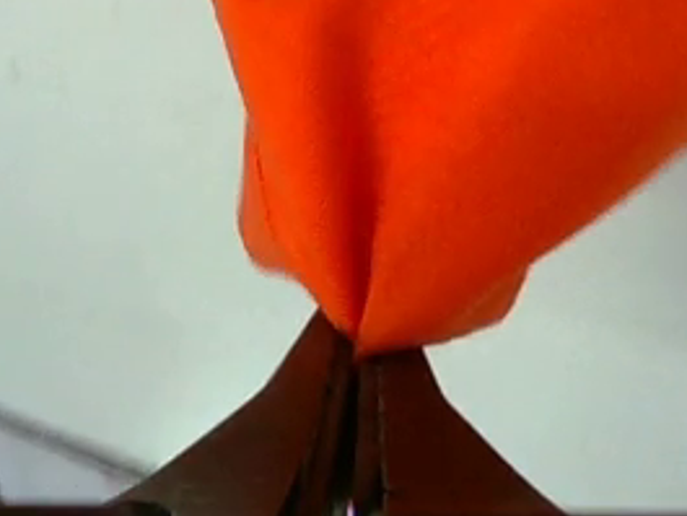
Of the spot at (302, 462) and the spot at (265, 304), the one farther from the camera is the spot at (265, 304).
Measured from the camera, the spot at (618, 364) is 34 cm away.
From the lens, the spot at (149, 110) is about 40 cm away.
